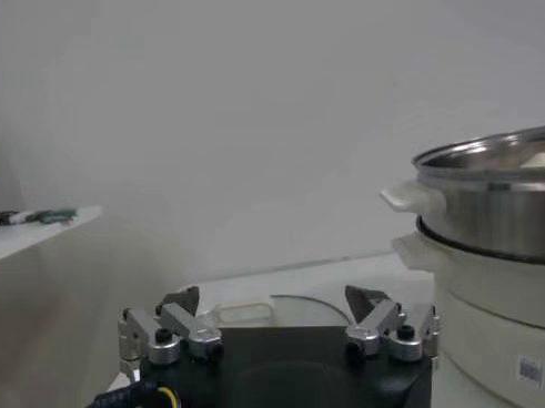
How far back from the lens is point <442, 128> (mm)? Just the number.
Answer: 693
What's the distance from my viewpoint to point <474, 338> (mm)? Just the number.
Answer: 340
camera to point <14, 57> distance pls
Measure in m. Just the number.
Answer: 0.698
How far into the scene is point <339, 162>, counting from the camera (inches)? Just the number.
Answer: 28.2
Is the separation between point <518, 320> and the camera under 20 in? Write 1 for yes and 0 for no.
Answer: 1
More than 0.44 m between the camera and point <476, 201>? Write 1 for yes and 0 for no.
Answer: 0
